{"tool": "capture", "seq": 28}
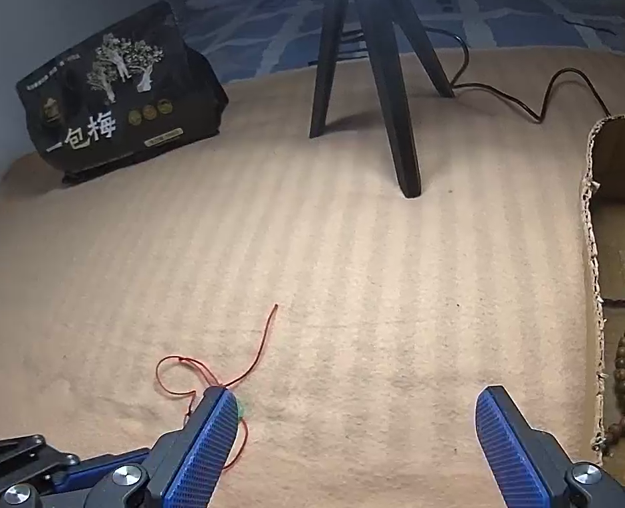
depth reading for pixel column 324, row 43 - 28.5 cm
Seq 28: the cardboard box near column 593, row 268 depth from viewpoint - 13.2 cm
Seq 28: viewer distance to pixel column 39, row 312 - 32.7 cm
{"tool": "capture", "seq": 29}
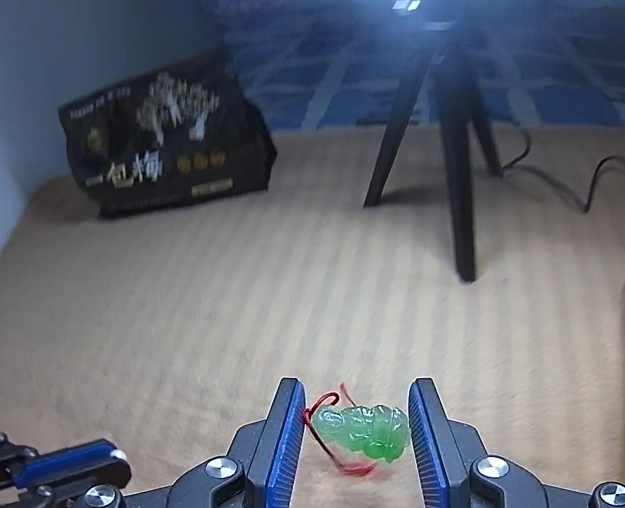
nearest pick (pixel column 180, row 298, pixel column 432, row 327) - pixel column 432, row 327
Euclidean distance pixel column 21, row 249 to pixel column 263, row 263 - 42.7 cm
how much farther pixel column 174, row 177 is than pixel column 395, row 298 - 13.5 cm
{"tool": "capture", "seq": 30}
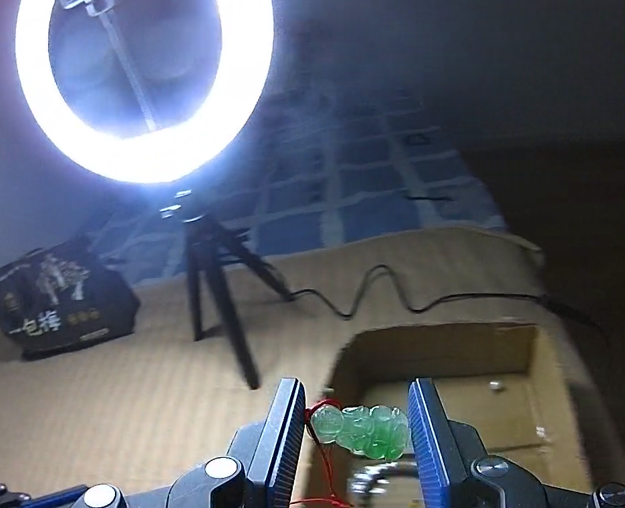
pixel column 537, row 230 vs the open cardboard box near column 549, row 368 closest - the open cardboard box near column 549, row 368
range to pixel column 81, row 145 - 34.4 cm
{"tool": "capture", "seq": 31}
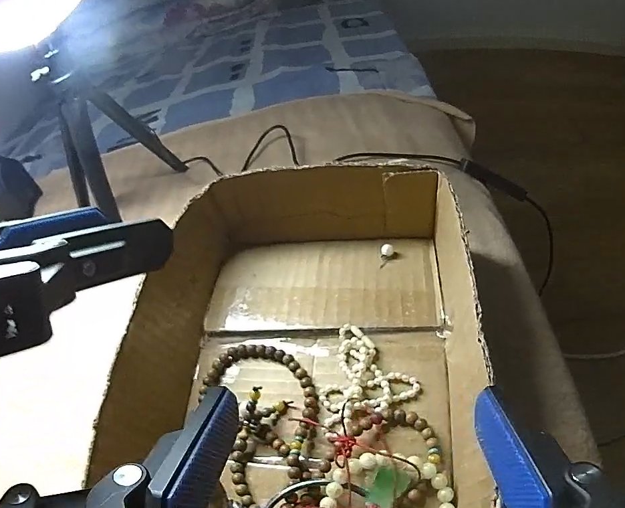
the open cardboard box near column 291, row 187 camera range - 27.7 cm
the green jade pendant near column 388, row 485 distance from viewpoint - 16.7 cm
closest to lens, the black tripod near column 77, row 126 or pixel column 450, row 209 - pixel column 450, row 209
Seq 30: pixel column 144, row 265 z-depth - 70.7 cm
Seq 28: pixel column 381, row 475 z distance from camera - 16.7 cm
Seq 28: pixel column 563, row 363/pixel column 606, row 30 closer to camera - pixel column 563, row 363
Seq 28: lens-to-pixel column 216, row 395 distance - 10.7 cm
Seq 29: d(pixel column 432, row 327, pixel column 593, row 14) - 115.6 cm
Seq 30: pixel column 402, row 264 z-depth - 50.8 cm
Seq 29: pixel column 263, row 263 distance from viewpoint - 34.7 cm
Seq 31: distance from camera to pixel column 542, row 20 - 124.8 cm
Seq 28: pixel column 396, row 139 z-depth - 26.9 cm
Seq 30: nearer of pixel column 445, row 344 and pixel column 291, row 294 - pixel column 445, row 344
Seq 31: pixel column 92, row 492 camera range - 6.7 cm
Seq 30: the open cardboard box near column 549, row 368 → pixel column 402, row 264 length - 26.0 cm
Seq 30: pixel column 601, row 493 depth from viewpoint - 5.5 cm
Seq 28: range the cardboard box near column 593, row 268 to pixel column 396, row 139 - 16.8 cm
